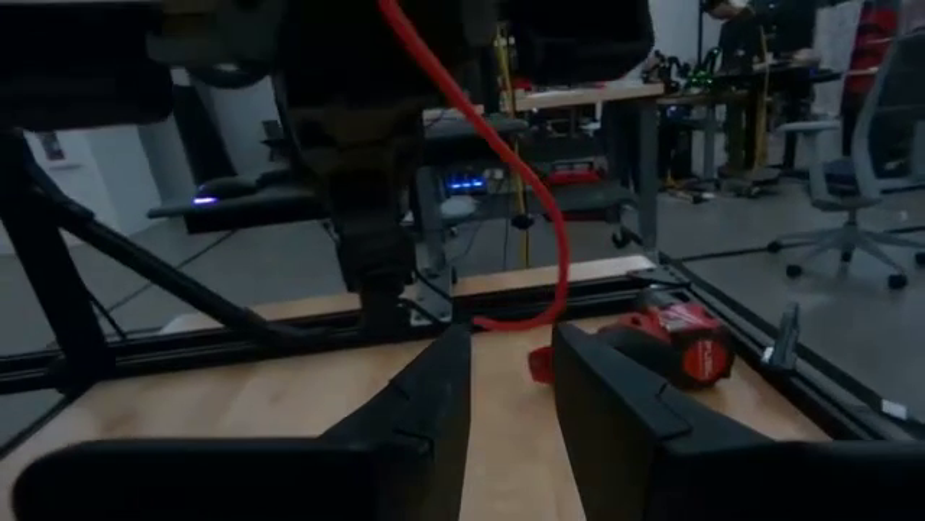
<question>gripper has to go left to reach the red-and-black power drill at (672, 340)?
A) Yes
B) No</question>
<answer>B</answer>
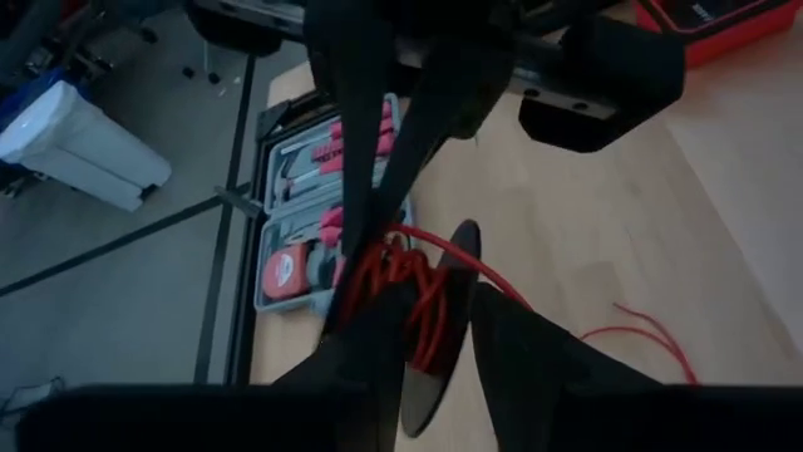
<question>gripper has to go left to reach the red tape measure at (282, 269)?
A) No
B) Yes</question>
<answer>B</answer>
